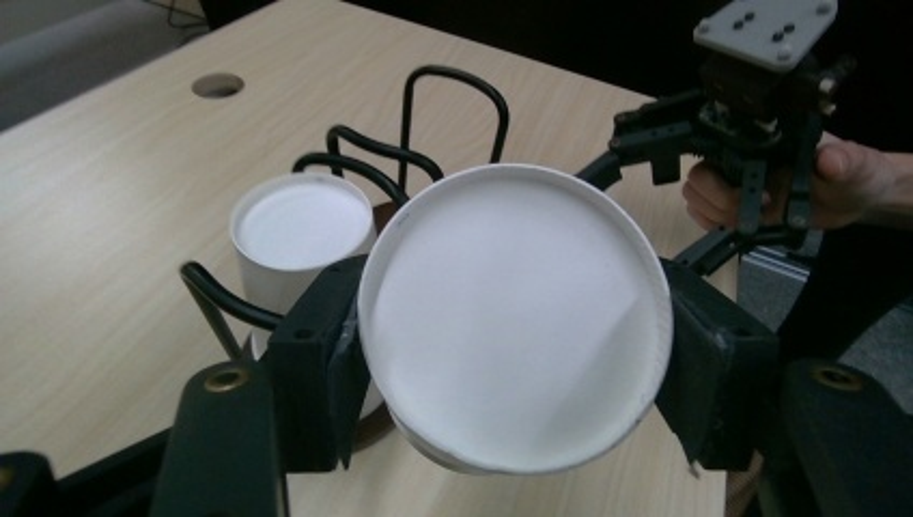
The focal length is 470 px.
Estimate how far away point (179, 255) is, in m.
0.327
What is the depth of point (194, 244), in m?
0.334
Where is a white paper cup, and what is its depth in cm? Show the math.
Pixel: (302, 218)
Opposite edges: (242, 271), (354, 186)
Span in the image = sqrt((354 - 242)^2 + (271 - 186)^2) = 141 px
Actual span: about 5.5 cm
Distance = focal length * actual span / span in the image = 470 * 5.5 / 141 = 18.3 cm
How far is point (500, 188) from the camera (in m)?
0.082
